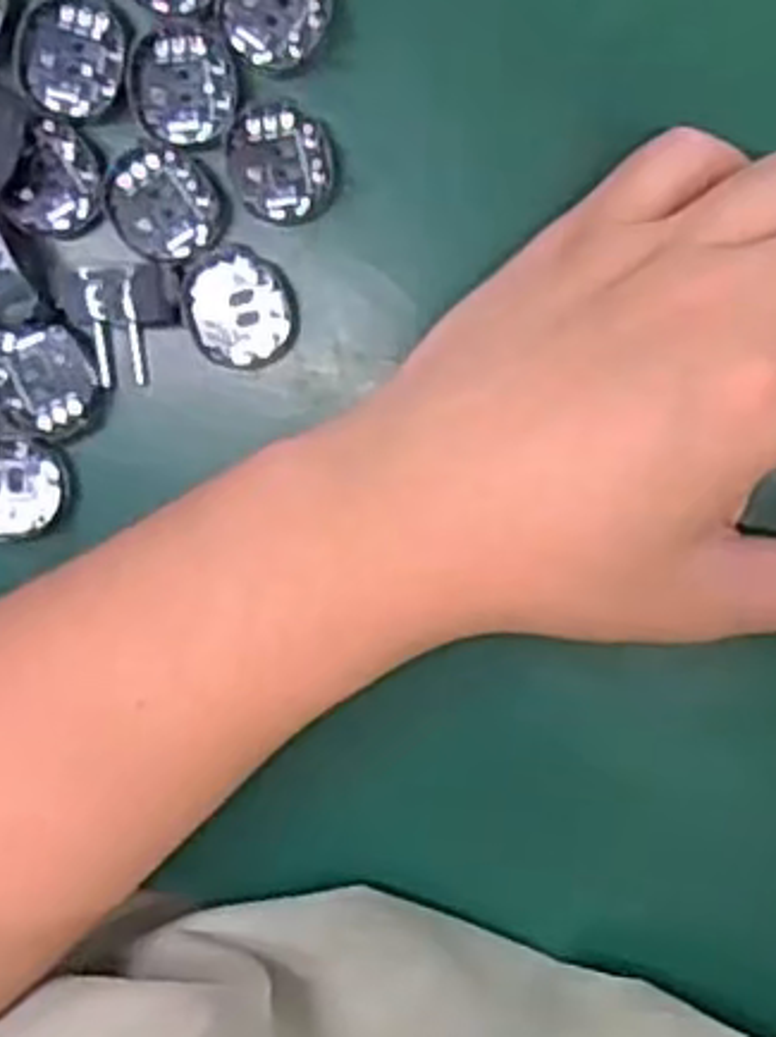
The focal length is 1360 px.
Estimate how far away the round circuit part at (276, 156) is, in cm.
32.9
